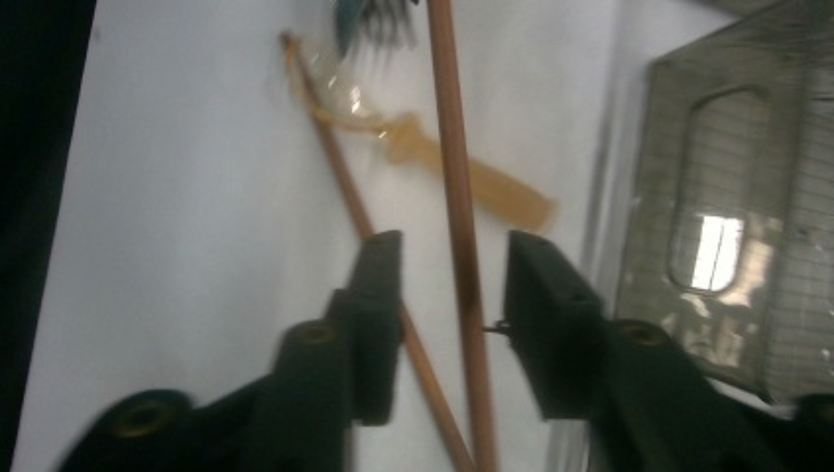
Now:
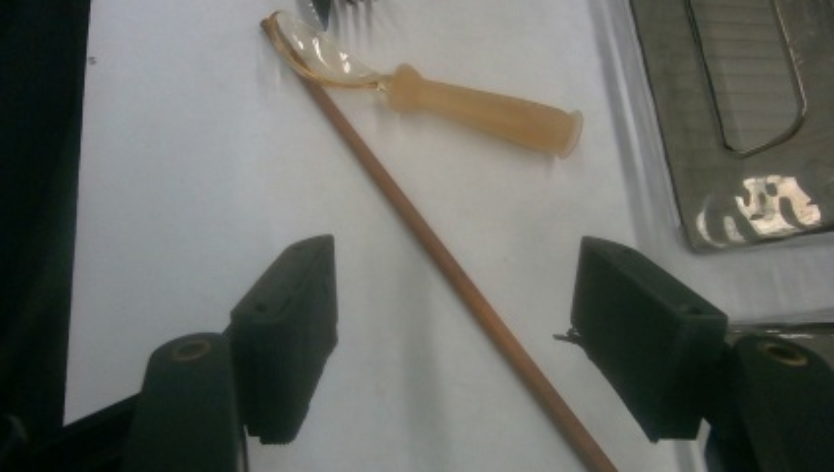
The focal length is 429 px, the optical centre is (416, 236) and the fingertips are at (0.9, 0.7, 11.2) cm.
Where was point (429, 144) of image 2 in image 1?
[415, 195]
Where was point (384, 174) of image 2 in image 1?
[364, 217]
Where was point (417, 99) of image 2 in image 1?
[414, 154]
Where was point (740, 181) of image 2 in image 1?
[670, 308]
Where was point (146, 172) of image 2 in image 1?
[136, 165]
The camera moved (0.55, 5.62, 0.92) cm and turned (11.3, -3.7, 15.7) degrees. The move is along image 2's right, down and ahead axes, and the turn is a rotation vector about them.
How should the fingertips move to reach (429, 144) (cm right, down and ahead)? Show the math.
In image 1: (415, 195)
Lens distortion: small
With the camera's turn undone = (415, 195) rotated by (-11.3, 3.7, -15.7) degrees = (443, 277)
Parallax in y = 277 − 144 = 133 px
Pixels from centre = 277 − 236 = 41 px
Depth = (focal length × move down − pixels from centre × move ahead) ÷ parallax = (429 × 5.62 − 41 × 0.92) ÷ 133 = (2410.98 − 37.72) ÷ 133 = 2373.26 ÷ 133 = 17.8 cm
Right of the camera = (x − centre x) × depth ÷ focal length = (429 − 416) × 17.8 ÷ 429 = 0.5 cm
Down from the camera = (y − centre y) × depth ÷ focal length = (144 − 236) × 17.8 ÷ 429 = -3.8 cm
Offset = (right, down, depth) − fingertips = (0.5, -3.8, 17.8) − (0.9, 0.7, 11.2) = (-0.4, -4.5, 6.6) cm
If I closed now, would that point be between the fingertips? no
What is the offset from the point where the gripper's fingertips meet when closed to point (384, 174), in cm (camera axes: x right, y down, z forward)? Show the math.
In image 1: (364, 217)
Lens distortion: small
With the camera's turn undone = (364, 217) rotated by (-11.3, 3.7, -15.7) degrees = (400, 312)
Parallax in y = 312 − 174 = 138 px
Pixels from centre = 312 − 236 = 76 px
Depth = (focal length × move down − pixels from centre × move ahead) ÷ parallax = (429 × 5.62 − 76 × 0.92) ÷ 138 = (2410.98 − 69.92) ÷ 138 = 2341.06 ÷ 138 = 17.0 cm
Right of the camera = (x − centre x) × depth ÷ focal length = (384 − 416) × 17.0 ÷ 429 = -1.3 cm
Down from the camera = (y − centre y) × depth ÷ focal length = (174 − 236) × 17.0 ÷ 429 = -2.5 cm
Offset = (right, down, depth) − fingertips = (-1.3, -2.5, 17.0) − (0.9, 0.7, 11.2) = (-2.2, -3.2, 5.8) cm
If I closed now, would that point be between the fingertips? no
